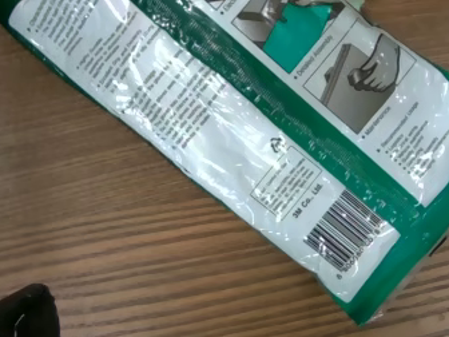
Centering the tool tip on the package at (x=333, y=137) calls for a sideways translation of 35 millimetres to the right.
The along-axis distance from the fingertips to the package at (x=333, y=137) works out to 135 millimetres.
